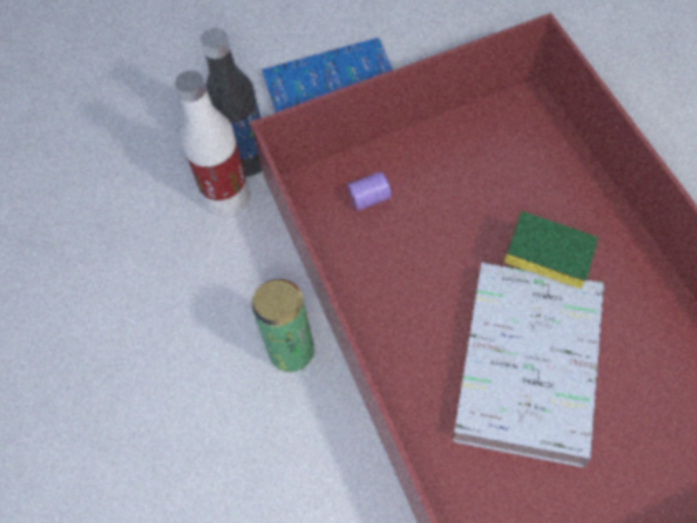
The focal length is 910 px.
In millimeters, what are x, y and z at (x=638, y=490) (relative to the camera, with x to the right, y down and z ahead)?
(295, 232, 948)

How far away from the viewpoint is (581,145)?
1.152 meters

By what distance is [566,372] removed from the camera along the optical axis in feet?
3.202

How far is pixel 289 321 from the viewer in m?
0.921

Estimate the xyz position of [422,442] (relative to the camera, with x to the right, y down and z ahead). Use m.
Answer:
(0.078, 0.191, 0.985)

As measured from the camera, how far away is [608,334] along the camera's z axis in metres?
1.029

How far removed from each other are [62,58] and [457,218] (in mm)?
616

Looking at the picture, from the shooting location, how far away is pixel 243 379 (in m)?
1.035

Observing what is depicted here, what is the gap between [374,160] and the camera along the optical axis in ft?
3.809

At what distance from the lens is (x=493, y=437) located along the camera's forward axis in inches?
37.35

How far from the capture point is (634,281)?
3.469 ft

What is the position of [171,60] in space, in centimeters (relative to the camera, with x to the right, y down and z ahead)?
(-25.1, -28.4, 126.7)

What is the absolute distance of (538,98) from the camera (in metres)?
1.191
